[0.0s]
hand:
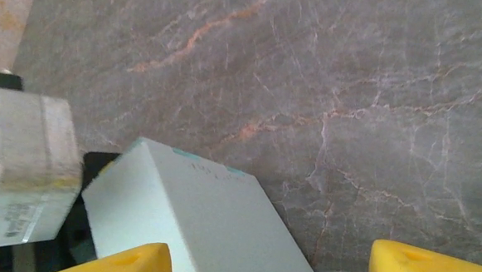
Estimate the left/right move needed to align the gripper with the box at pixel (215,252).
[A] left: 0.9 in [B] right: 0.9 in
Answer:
[A]
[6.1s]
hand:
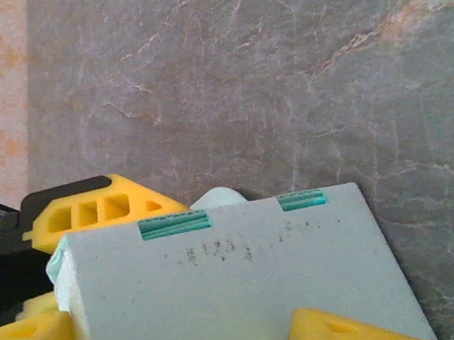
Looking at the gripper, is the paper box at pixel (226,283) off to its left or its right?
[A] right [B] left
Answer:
[A]
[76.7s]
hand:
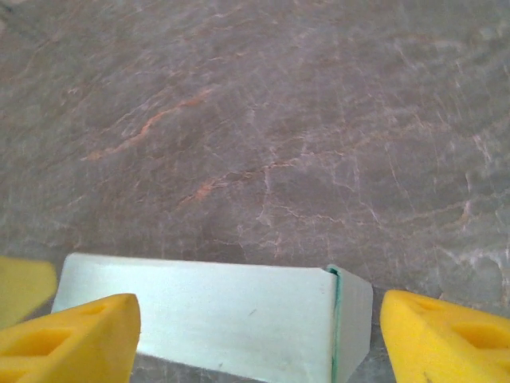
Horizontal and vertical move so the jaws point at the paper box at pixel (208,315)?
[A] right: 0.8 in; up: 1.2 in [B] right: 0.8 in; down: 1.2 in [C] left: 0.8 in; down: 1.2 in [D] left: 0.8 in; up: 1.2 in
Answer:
[C]
